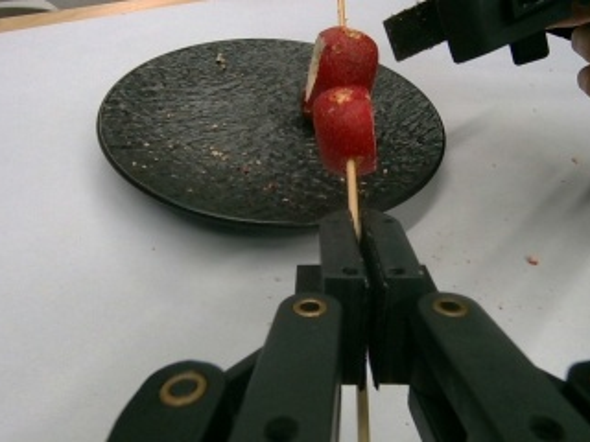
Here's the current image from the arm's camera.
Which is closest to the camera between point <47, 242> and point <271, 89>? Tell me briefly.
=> Of point <47, 242> and point <271, 89>, the camera is closer to point <47, 242>.
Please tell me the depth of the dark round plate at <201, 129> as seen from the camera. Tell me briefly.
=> The dark round plate at <201, 129> has a depth from the camera of 25.1 centimetres.
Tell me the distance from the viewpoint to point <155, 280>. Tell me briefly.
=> The distance between the lens and point <155, 280> is 18.4 centimetres.
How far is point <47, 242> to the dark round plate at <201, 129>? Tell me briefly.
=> A string stretched from point <47, 242> to the dark round plate at <201, 129> would measure 10.5 centimetres.
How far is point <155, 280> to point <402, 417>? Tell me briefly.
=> The actual distance between point <155, 280> and point <402, 417> is close to 11.9 centimetres.
